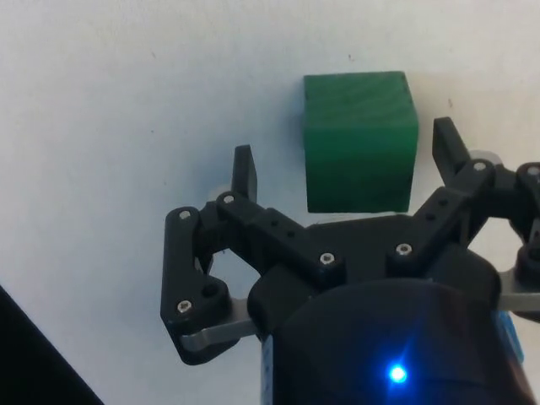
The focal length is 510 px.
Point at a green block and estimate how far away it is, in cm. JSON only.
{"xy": [360, 121], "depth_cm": 21.4}
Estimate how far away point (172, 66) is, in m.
0.259
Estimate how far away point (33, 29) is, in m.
0.252
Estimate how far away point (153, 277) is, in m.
0.368
